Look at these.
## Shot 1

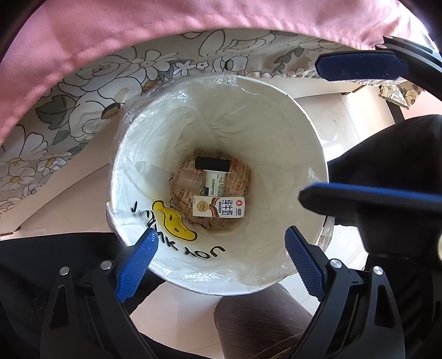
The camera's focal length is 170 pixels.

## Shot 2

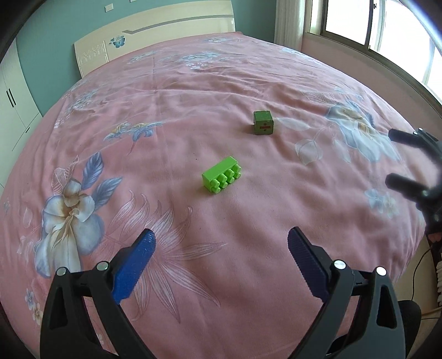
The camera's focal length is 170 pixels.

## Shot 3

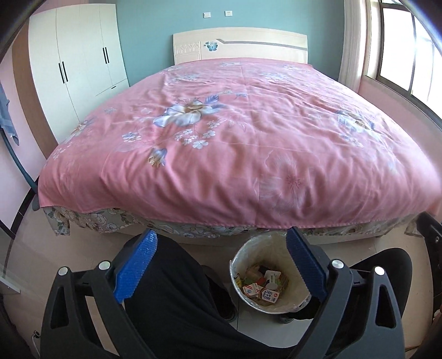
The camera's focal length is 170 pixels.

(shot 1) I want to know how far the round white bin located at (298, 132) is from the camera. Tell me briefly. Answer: 7.8 inches.
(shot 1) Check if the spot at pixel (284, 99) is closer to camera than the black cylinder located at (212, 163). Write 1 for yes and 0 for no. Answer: 1
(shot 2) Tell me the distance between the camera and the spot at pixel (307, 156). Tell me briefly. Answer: Approximately 8.9 inches.
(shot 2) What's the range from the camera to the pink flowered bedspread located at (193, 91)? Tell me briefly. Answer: Estimated at 14.4 inches.
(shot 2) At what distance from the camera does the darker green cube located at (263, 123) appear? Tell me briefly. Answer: Around 9.8 inches.
